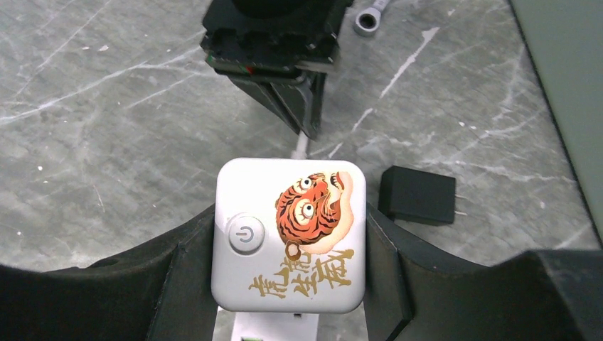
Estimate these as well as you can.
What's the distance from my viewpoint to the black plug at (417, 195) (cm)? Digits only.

21.5

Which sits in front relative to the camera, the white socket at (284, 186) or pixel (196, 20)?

white socket at (284, 186)

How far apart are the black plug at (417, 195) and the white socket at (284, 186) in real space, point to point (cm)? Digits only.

13.4

